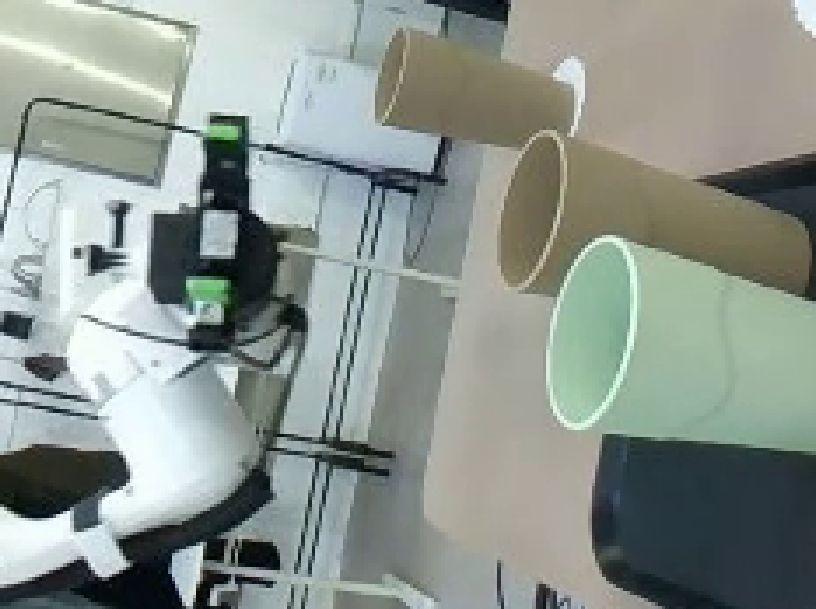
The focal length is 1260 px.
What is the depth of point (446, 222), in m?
4.369
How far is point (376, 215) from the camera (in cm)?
457.1
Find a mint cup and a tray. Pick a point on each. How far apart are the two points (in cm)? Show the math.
Mint cup: pixel (670, 351), depth ≈ 51.0 cm
Tray: pixel (754, 544), depth ≈ 66.4 cm
Gap across the image ≈ 14.2 cm
Depth gap = 66.4 - 51.0 = 15.4 cm
Total distance = sqrt(gap across the image^2 + depth gap^2) = sqrt(14.2^2 + 15.4^2) = 20.9 cm
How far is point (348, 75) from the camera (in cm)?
455.5
